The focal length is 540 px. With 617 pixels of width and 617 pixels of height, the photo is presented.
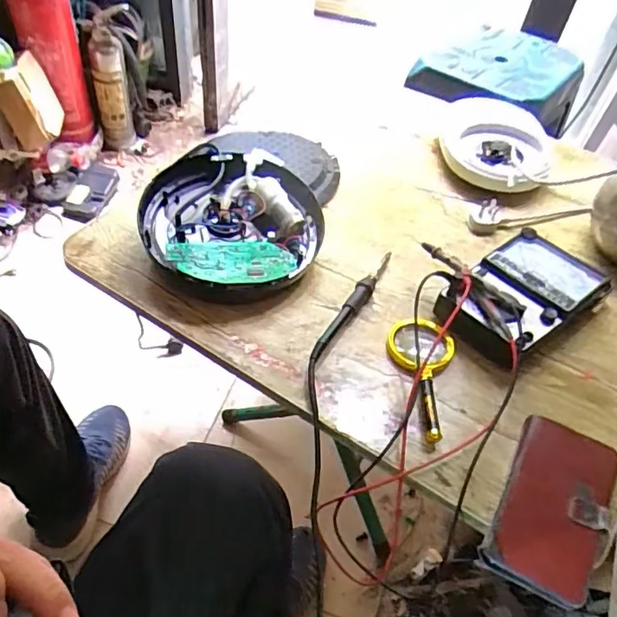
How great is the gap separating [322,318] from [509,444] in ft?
0.77

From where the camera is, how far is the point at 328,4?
7.815ft

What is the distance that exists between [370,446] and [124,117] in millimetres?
1396

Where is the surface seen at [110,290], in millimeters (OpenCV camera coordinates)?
(-239, -21, 636)

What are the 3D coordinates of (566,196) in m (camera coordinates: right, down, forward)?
(0.343, -0.145, 0.799)

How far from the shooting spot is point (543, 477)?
19.73 inches

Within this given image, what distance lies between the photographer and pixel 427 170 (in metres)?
0.90

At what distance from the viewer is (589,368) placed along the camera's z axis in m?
0.61

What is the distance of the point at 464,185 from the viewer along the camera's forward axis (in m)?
0.84

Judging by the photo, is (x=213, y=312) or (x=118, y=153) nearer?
(x=213, y=312)

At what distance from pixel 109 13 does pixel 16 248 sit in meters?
0.67

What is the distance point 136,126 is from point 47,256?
1.854 feet

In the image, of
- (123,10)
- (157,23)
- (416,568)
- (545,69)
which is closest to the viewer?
(416,568)

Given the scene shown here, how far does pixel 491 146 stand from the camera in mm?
870

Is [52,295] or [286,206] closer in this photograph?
[286,206]

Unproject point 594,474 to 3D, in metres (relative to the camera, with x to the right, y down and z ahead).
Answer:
(0.251, 0.149, 0.497)

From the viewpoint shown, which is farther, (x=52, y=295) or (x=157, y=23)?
(x=157, y=23)

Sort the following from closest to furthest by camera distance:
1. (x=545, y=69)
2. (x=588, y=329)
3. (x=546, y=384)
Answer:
(x=546, y=384) → (x=588, y=329) → (x=545, y=69)

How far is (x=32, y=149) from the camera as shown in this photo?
4.258 ft

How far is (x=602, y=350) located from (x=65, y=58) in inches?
56.48

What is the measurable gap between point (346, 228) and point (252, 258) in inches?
6.88

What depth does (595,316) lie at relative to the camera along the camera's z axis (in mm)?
672

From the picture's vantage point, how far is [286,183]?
69.6 cm
